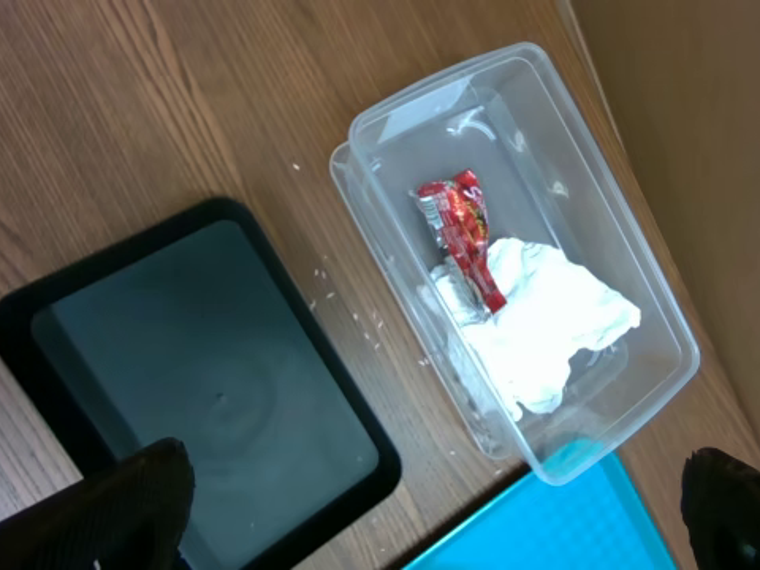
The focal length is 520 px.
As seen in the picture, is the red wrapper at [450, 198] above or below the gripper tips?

Above.

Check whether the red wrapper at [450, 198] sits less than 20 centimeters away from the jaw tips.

Nope.

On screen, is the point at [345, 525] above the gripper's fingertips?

Nope.

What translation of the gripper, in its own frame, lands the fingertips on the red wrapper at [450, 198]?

0.8 centimeters right; 6.1 centimeters down; 38.2 centimeters forward.

